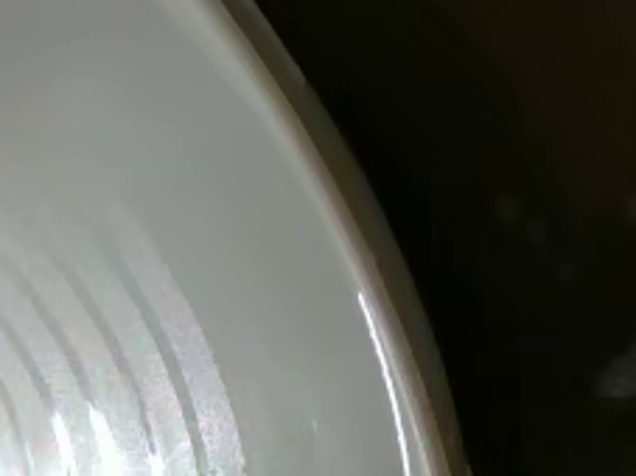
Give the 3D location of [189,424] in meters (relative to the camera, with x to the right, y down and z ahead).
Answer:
(-0.015, 0.022, 0.112)

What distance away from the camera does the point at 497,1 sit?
81mm

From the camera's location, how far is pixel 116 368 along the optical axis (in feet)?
0.379

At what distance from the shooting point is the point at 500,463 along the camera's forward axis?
9.4 centimetres

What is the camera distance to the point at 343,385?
0.100m

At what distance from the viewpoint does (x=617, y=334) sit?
8.4 cm

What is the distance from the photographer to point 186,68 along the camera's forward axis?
9.8 cm

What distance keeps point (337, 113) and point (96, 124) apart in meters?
0.030

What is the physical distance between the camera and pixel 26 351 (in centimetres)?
12.2

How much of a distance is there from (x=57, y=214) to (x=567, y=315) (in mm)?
61

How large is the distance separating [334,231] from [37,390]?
0.051 meters

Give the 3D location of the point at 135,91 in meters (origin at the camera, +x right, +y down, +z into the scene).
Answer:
(-0.019, -0.016, 0.102)

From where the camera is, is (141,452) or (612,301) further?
(141,452)

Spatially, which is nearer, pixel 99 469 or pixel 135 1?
pixel 135 1

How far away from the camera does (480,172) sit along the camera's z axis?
0.086m

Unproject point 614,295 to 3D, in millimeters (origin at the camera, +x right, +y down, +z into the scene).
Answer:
(28, 5, 83)

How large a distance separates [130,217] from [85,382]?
0.95 inches

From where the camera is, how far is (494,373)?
9.1 centimetres

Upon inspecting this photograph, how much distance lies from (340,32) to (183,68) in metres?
0.018

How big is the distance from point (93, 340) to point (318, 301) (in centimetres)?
3.3
